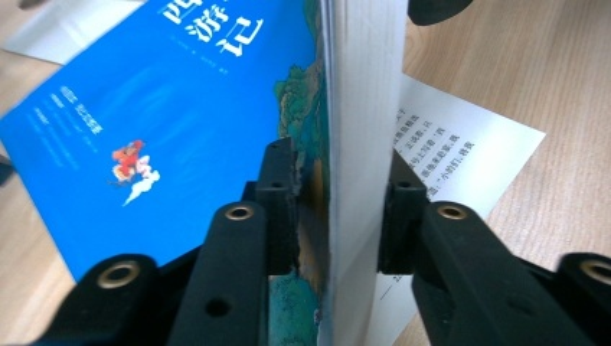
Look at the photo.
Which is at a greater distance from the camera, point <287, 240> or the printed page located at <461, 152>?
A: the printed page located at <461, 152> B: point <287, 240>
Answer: A
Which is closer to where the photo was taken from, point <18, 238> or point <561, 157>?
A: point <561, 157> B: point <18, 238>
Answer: A
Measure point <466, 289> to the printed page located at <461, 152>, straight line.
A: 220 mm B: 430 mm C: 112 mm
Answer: C
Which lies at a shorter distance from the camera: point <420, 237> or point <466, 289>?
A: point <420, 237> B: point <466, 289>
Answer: B
